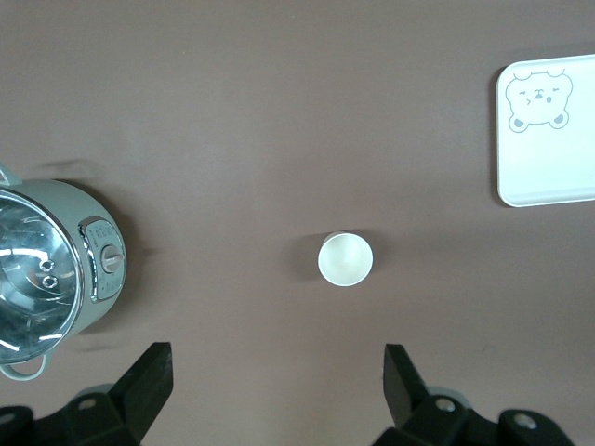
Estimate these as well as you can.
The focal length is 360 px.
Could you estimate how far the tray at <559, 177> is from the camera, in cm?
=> Depth: 57.2 centimeters.
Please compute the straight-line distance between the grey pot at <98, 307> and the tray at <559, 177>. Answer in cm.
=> My estimate is 73.9 centimeters.
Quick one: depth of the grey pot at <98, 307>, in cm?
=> Close to 52.3 centimeters.
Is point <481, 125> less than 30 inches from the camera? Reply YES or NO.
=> YES
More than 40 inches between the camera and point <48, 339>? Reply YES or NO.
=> NO
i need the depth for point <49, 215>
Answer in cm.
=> Point <49, 215> sits about 45.7 centimeters away.
